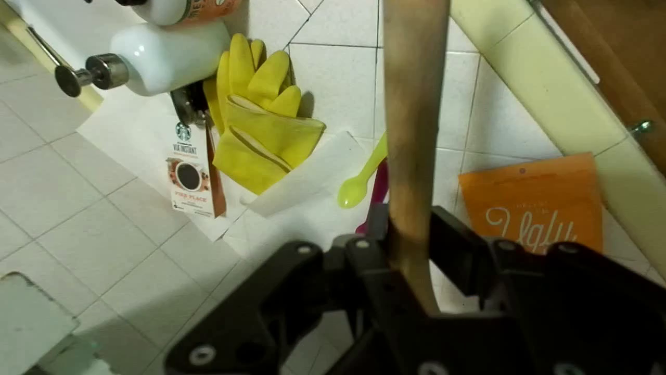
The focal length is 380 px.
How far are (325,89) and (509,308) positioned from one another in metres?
0.403

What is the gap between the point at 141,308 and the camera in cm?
54.5

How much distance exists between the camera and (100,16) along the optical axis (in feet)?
1.767

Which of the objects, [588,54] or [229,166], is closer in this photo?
[229,166]

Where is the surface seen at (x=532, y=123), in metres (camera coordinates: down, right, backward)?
(-0.068, 0.205, -0.399)

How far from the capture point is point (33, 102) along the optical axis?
1.893 feet

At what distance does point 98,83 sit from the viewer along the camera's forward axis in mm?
354

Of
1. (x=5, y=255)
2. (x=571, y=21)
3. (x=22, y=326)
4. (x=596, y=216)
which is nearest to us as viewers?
(x=22, y=326)

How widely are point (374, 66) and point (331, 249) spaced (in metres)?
0.343

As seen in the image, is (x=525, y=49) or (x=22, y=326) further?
(x=525, y=49)

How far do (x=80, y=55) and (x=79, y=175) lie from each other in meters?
0.186

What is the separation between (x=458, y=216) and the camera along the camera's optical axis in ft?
1.589

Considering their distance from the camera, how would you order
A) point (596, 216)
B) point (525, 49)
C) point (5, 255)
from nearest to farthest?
1. point (525, 49)
2. point (596, 216)
3. point (5, 255)

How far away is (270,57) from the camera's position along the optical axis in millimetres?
447

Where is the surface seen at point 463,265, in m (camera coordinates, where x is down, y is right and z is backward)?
(0.030, 0.050, -0.149)

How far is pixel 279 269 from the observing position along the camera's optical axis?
0.369 ft

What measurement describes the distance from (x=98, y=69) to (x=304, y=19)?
21.6cm

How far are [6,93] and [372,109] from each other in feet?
1.748

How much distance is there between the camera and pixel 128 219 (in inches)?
23.26

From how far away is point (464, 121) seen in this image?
0.423m

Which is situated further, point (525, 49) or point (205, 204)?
point (205, 204)

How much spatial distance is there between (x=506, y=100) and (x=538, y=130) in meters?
0.046

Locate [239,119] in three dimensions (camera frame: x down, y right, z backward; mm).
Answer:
(-87, -121, -479)
